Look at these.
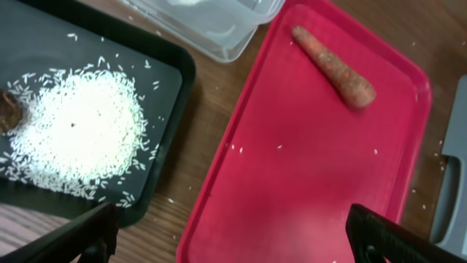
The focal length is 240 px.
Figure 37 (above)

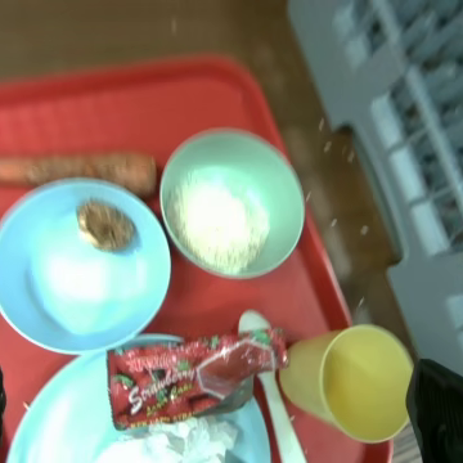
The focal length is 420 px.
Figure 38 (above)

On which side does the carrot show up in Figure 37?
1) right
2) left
1
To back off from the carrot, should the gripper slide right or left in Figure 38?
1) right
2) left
1
